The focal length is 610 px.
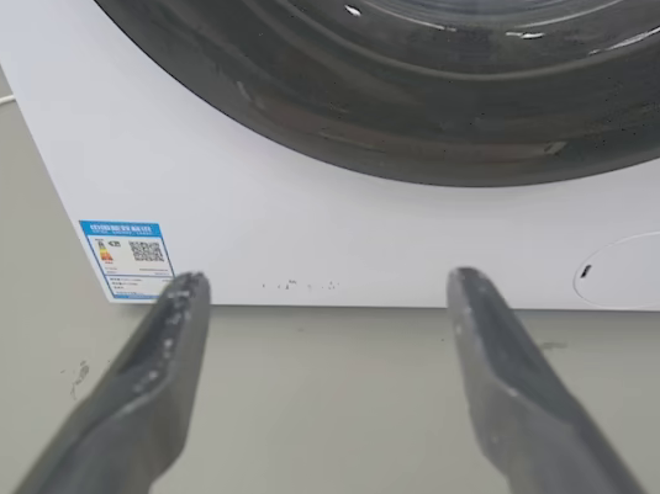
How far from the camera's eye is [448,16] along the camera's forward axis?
1.214ft

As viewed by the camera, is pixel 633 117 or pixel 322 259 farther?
pixel 322 259

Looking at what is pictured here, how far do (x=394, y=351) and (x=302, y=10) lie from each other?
358 mm

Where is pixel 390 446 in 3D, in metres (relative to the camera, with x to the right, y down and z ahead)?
(0.054, 0.179, 0.538)

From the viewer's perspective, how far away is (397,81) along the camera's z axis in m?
0.38

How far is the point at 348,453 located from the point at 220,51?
0.36 m

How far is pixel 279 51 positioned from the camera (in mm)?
366

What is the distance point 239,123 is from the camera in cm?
44.1

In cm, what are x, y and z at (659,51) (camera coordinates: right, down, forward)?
(19.0, -11.3, 34.1)

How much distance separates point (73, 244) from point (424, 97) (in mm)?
510

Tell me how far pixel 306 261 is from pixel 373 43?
0.774 feet

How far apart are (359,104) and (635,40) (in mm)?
166

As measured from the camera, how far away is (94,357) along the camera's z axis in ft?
2.01

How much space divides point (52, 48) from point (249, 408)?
0.35 metres

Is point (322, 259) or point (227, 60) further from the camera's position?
point (322, 259)

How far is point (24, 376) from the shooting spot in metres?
0.60

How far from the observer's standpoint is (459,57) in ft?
1.22

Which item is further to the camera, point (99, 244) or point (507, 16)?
point (99, 244)

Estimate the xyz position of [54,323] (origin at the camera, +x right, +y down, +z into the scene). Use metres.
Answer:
(-0.292, 0.082, 0.645)

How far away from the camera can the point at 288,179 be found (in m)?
0.48

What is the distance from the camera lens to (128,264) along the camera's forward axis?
57.0 centimetres
